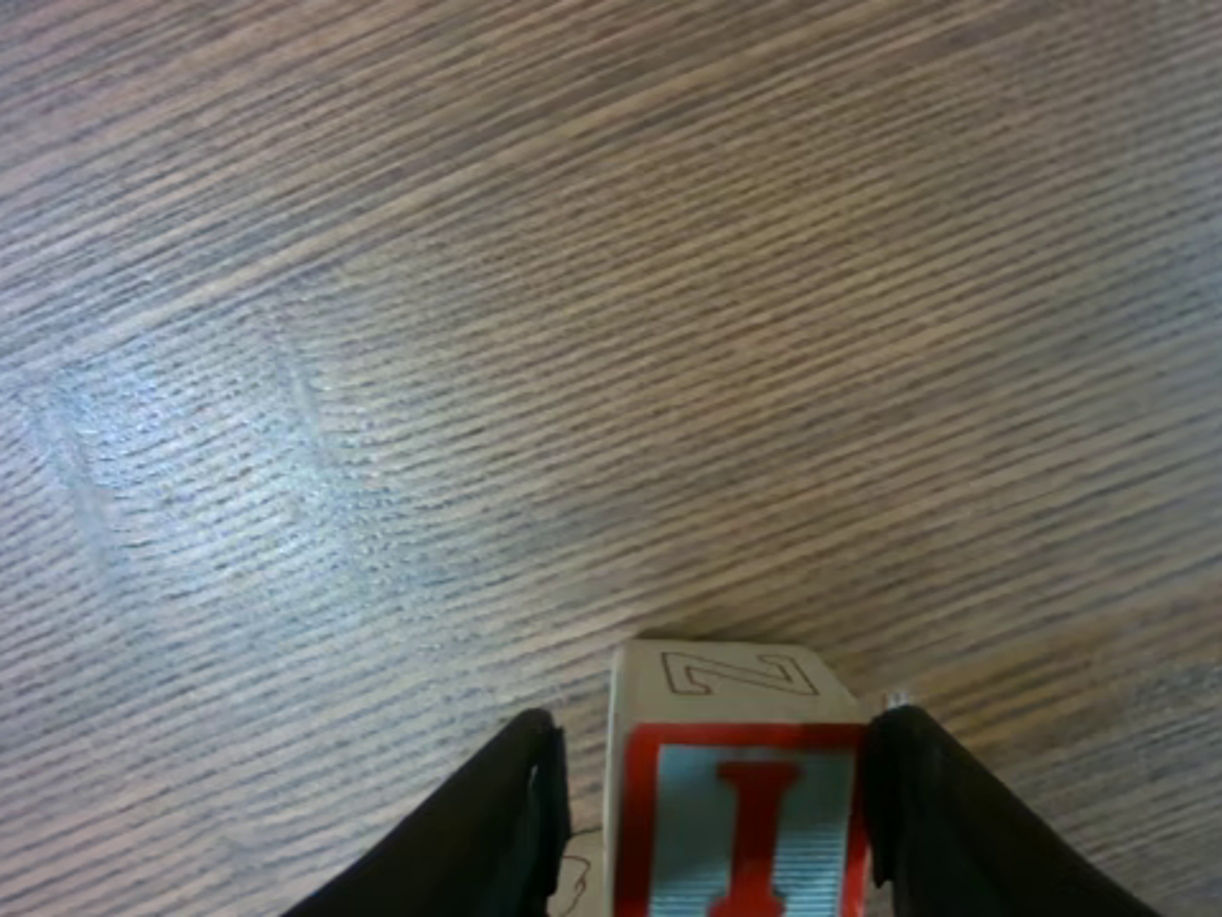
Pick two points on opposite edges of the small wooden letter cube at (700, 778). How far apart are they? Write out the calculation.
Real size ≈ 2.6 cm
Edges: (607, 778), (856, 778)
Size in the image = 856 - 607 = 249 px
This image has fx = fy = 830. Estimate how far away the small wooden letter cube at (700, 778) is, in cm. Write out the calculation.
Distance from the camera = focal length · real size / size in the image = 830 · 2.6 / 249 = 8.7 cm
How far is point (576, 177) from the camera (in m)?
0.120
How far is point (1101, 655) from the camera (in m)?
0.126
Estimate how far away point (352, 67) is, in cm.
11.9
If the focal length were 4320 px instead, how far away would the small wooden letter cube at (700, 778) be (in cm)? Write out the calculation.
Distance from the camera = focal length · real size / size in the image = 4320 · 2.6 / 249 = 45.1 cm
